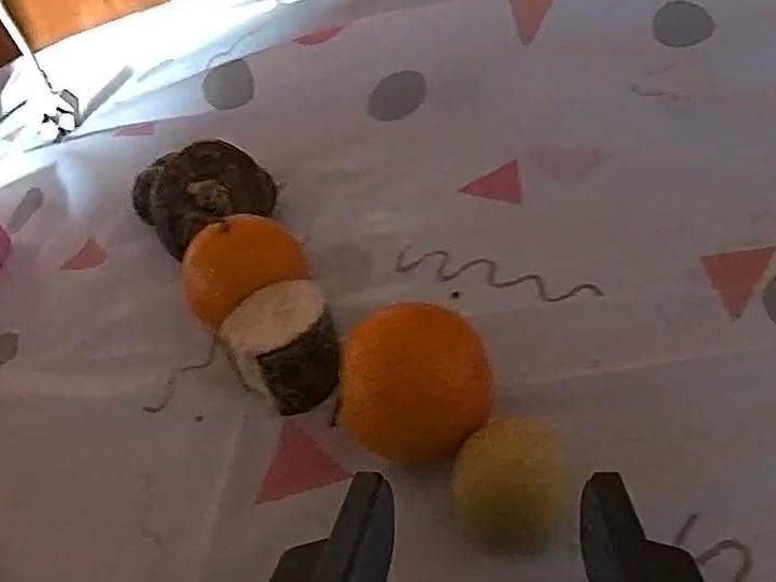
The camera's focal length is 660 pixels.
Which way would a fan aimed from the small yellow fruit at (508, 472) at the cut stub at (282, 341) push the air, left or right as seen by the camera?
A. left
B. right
A
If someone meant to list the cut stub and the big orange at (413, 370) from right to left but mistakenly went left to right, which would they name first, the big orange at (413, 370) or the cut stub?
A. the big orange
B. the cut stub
B
